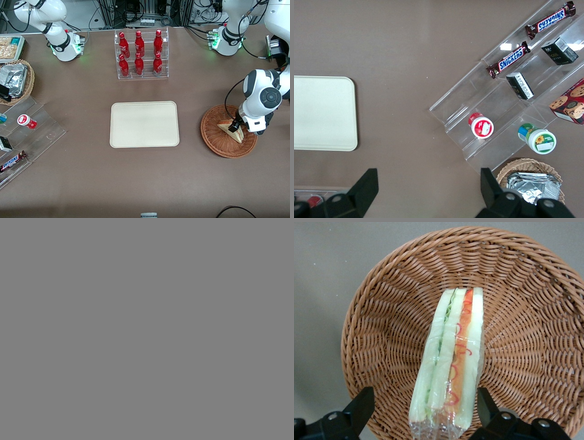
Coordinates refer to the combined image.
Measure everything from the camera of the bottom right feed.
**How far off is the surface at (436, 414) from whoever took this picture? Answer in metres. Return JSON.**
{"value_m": 0.126}

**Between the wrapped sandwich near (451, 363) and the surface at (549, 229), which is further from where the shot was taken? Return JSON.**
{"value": "surface at (549, 229)"}

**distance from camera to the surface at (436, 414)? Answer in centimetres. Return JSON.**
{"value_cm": 12.6}

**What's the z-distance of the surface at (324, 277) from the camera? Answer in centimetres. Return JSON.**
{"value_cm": 25.4}

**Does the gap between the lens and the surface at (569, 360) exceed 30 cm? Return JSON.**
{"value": false}

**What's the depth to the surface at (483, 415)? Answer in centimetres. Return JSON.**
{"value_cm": 12.5}

